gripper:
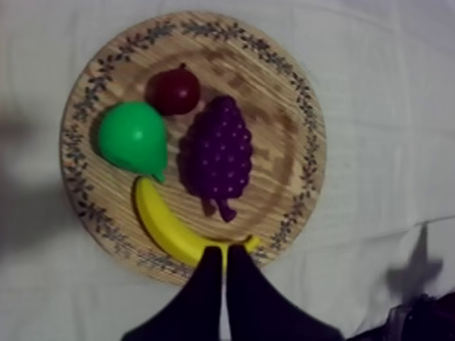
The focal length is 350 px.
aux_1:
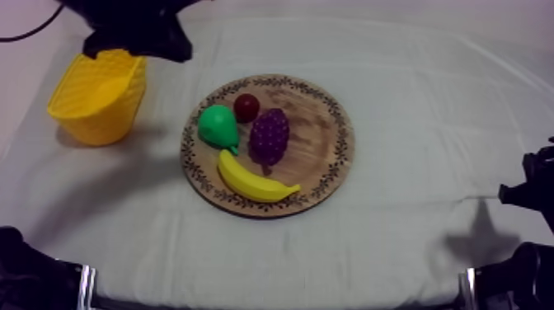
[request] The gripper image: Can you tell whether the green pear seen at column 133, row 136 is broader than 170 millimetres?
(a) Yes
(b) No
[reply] b
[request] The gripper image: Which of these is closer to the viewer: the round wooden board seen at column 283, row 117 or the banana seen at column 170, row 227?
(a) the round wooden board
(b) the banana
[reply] b
